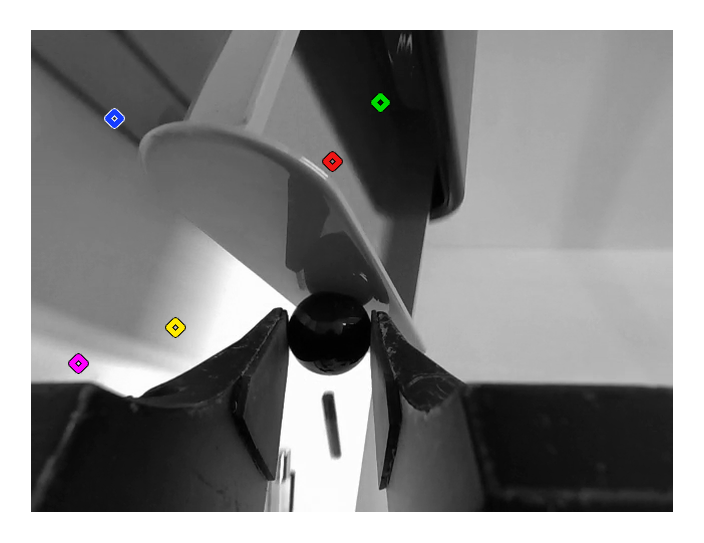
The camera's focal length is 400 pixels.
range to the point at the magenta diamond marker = 21cm
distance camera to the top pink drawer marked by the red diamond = 19cm
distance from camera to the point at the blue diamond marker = 22cm
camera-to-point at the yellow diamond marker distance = 27cm
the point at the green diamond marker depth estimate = 24cm
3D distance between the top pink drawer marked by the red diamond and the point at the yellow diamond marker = 17cm
